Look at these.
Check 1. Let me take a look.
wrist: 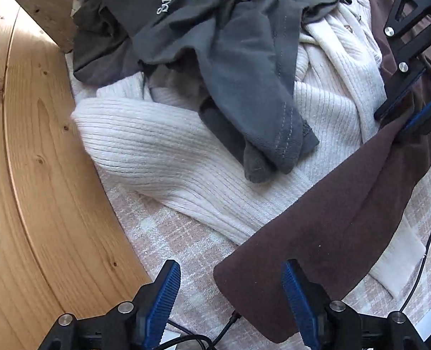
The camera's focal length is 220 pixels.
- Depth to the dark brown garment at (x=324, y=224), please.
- 11.8 cm
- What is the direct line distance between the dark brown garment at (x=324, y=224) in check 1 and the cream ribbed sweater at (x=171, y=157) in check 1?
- 10.6 cm
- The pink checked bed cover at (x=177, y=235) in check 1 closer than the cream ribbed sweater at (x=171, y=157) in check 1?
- no
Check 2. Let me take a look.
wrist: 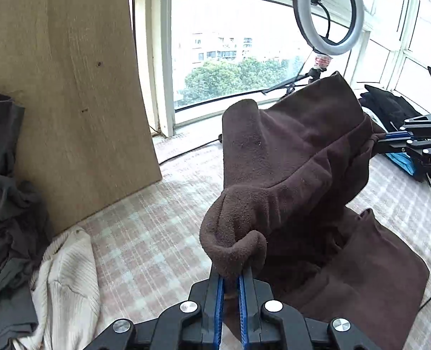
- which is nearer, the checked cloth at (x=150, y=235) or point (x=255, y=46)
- the checked cloth at (x=150, y=235)
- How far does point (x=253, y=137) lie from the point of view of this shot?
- 16.5 cm
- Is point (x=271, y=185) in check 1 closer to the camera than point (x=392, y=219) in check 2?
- yes
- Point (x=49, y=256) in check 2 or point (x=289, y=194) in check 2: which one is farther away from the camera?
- point (x=49, y=256) in check 2
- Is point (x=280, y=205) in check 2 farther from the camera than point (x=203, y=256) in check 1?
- no
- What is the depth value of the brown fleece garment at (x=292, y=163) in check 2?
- 15.8 cm
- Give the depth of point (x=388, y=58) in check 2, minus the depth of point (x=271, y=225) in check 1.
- 81.9 cm
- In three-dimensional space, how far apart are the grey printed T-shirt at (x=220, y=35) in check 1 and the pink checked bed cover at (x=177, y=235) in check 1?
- 15.6 cm
